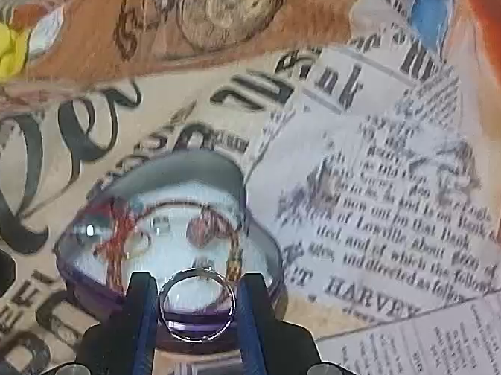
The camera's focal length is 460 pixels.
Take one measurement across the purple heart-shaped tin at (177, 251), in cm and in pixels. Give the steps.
Real span: about 9.4 cm
Edges: (79, 305), (250, 212)
Apparent span = sqrt((250 - 79)^2 + (305 - 212)^2) = 195 px
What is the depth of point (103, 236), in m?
0.22
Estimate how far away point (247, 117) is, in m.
0.28
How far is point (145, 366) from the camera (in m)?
0.09
